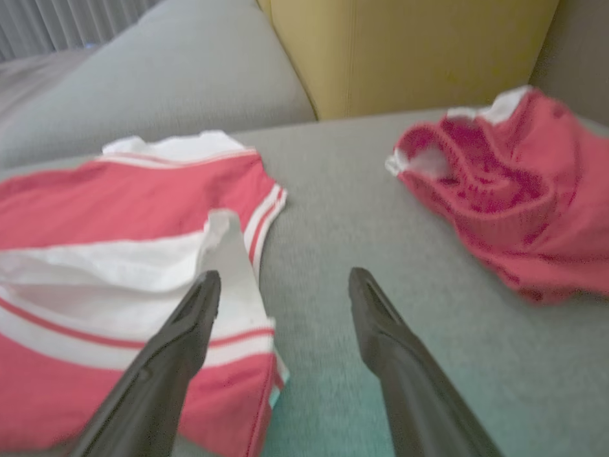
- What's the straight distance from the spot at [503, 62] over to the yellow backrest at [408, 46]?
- The spot at [503, 62] and the yellow backrest at [408, 46] are 14.6cm apart.
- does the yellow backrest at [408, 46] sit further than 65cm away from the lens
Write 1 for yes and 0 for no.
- 0
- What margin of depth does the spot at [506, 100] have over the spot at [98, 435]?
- Relative to the spot at [98, 435], the spot at [506, 100] is further back by 18.2cm.
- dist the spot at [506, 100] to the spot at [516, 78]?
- A straight line from the spot at [506, 100] to the spot at [516, 78] would be 34.4cm long.
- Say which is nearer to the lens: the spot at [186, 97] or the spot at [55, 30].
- Of the spot at [186, 97] and the spot at [55, 30], the shallower in depth is the spot at [186, 97].
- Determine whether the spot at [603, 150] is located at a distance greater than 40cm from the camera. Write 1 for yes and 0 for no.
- 0
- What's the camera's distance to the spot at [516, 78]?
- In camera coordinates, the spot at [516, 78] has a depth of 50.1cm.
